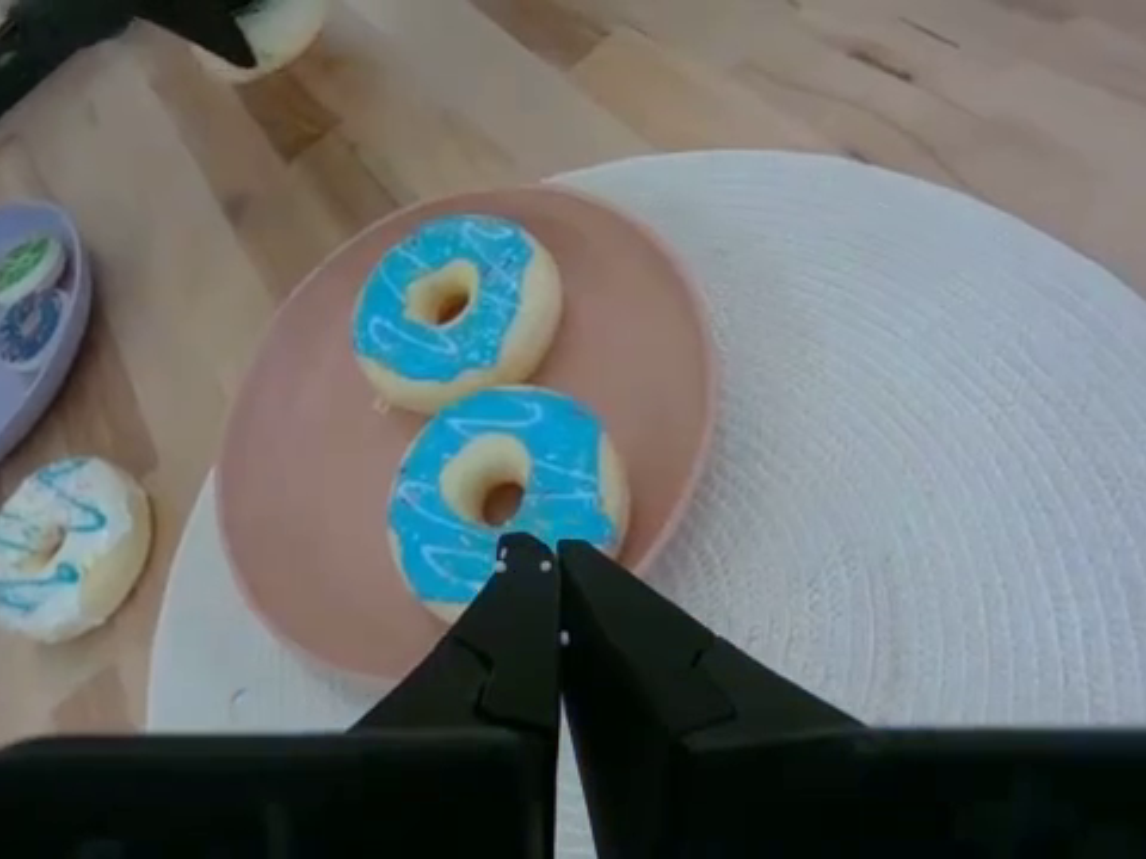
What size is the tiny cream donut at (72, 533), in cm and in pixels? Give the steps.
Physical size: about 7.6 cm
Opposite edges: (13, 628), (118, 471)
Size in pixels = sqrt((118 - 13)^2 + (628 - 471)^2) = 189 px
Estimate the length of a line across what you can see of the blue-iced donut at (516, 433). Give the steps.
Physical size: about 7.7 cm
Opposite edges: (390, 536), (611, 444)
Size in pixels = sqrt((611 - 390)^2 + (536 - 444)^2) = 239 px
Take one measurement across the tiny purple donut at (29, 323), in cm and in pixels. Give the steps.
Physical size: about 4.6 cm
Opposite edges: (11, 365), (45, 289)
Size in pixels = sqrt((45 - 11)^2 + (365 - 289)^2) = 83 px
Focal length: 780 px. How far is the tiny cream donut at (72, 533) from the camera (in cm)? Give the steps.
Depth = focal length * physical size / size in pixels = 780 * 7.6 / 189 = 31.4 cm
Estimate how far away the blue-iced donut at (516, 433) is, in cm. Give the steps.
Depth = focal length * physical size / size in pixels = 780 * 7.7 / 239 = 25.1 cm
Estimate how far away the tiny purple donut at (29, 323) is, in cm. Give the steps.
Depth = focal length * physical size / size in pixels = 780 * 4.6 / 83 = 43.2 cm
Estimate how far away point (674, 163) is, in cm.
31.5
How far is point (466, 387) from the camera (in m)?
0.27
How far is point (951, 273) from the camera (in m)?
0.25
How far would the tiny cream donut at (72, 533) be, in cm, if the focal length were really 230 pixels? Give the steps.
Depth = focal length * physical size / size in pixels = 230 * 7.6 / 189 = 9.2 cm
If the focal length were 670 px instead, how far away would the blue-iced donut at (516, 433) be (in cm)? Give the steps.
Depth = focal length * physical size / size in pixels = 670 * 7.7 / 239 = 21.6 cm
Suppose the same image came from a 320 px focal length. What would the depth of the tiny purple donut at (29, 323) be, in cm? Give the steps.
Depth = focal length * physical size / size in pixels = 320 * 4.6 / 83 = 17.7 cm
